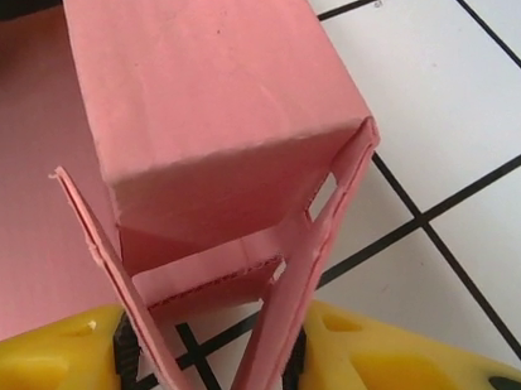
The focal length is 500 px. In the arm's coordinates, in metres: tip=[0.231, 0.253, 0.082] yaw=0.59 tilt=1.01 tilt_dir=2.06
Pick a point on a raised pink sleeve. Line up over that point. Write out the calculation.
Raised pink sleeve: at (173, 27)
Where the gripper would land: (172, 374)
Offset right in the picture ≈ -0.011 m
Offset up in the picture ≈ 0.036 m
Picture right, in the arm's axes = (cos(yaw), sin(yaw)) = (cos(0.59), sin(0.59)) = (0.831, 0.556)
Picture up, in the arm's axes = (-sin(yaw), cos(yaw)) = (-0.556, 0.831)
Move = offset right × picture right + offset up × picture up = -0.011 × (0.831, 0.556) + 0.036 × (-0.556, 0.831) = (-0.029, 0.024) m
Goal = tip + move = (0.231, 0.253) + (-0.029, 0.024) = (0.202, 0.277) m
Distance to move = √((-0.029)² + 0.024²) = 0.038 m
Lined up before the move (within 0.02 m)? 0.038 ≥ 0.02, so no
